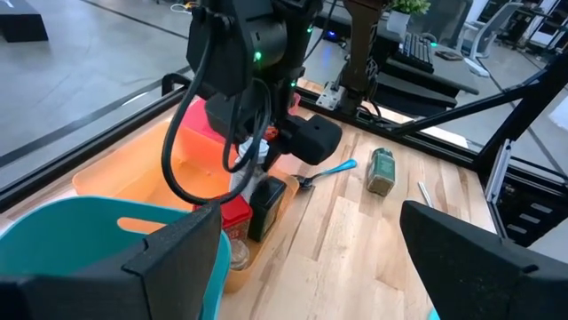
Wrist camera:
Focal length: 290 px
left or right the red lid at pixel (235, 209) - Left
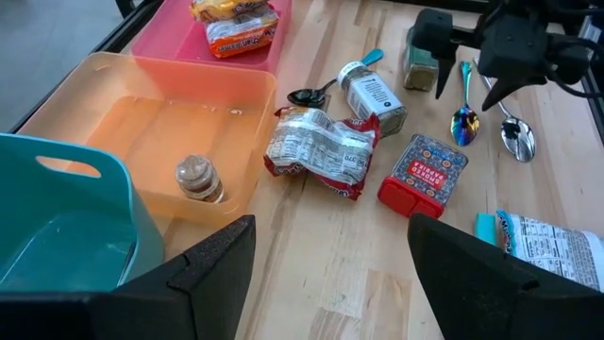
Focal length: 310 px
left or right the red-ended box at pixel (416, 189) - Right
